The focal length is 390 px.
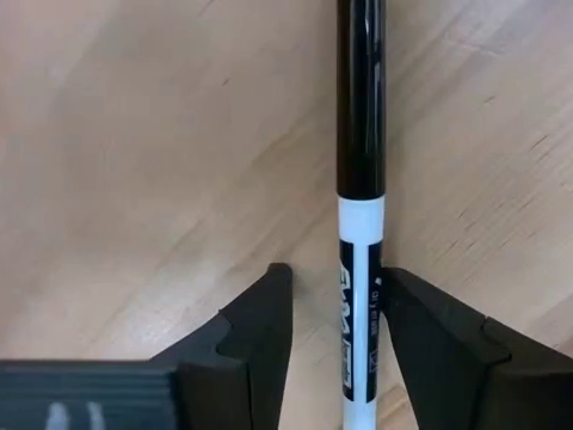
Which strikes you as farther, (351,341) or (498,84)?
(351,341)

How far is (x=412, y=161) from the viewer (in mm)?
68

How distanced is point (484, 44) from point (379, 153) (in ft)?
0.078

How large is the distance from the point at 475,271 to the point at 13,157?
0.296 feet

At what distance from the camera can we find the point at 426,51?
6.0 centimetres

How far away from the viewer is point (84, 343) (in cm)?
8.4

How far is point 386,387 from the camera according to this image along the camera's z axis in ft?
0.302

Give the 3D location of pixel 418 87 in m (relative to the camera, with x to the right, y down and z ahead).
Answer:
(0.022, -0.021, 0.063)

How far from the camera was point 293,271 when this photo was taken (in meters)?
0.080

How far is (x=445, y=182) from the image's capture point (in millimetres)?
69

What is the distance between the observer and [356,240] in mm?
76

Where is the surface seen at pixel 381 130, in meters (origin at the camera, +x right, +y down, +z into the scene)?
(0.017, -0.015, 0.067)

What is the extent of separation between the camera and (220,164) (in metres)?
0.071

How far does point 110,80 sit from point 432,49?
0.053m

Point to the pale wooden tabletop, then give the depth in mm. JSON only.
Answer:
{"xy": [109, 155], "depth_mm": 72}

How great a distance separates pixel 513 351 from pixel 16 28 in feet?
0.304

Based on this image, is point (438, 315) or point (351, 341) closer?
point (438, 315)
